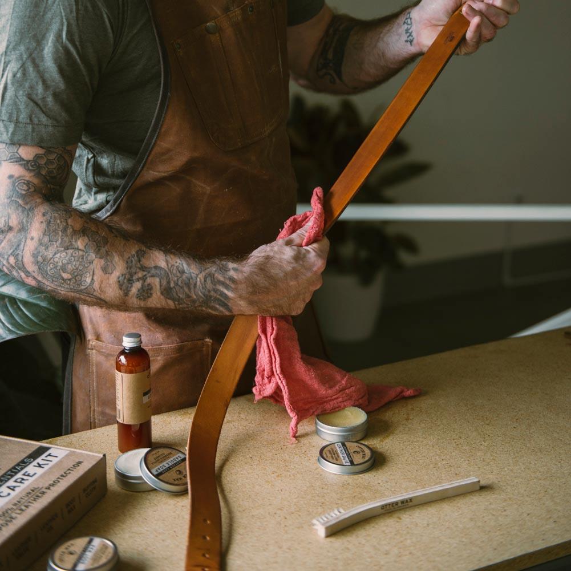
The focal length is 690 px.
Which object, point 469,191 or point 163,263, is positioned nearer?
point 163,263

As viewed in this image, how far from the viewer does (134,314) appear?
1.31 metres

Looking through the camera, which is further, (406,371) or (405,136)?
(405,136)

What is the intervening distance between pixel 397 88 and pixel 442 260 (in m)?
1.20

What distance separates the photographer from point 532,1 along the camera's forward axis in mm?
4203

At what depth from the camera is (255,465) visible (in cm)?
110

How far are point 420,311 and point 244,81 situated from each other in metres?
3.30

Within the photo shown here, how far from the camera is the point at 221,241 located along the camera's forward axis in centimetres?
134

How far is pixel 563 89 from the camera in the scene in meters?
4.54

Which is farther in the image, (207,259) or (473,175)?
(473,175)

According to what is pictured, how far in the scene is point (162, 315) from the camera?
1311 mm

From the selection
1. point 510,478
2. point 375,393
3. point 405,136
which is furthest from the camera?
point 405,136

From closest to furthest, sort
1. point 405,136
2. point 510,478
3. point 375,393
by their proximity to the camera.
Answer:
point 510,478 < point 375,393 < point 405,136

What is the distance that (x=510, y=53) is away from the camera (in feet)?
13.9

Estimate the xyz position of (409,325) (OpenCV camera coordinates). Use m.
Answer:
(0.76, 0.24, 4.21)

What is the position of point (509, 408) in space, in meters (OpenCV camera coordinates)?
(0.42, 0.23, 1.28)

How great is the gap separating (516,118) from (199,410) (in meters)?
3.89

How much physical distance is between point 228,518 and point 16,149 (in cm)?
65

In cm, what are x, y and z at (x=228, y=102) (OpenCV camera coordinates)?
(-11, -34, 129)

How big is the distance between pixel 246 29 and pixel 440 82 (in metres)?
3.05

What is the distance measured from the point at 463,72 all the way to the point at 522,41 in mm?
467

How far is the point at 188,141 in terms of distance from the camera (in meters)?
1.24

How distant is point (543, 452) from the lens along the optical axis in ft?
3.72
